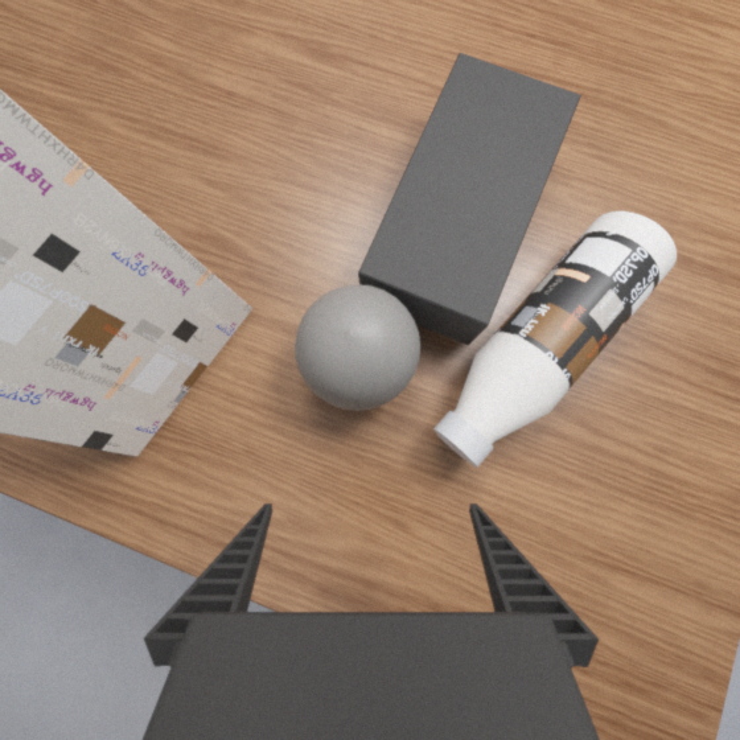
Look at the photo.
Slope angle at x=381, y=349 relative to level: 25 deg
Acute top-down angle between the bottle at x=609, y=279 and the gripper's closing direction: 48 deg
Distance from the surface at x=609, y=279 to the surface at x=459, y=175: 4 inches
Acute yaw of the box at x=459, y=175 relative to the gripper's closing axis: 67 deg
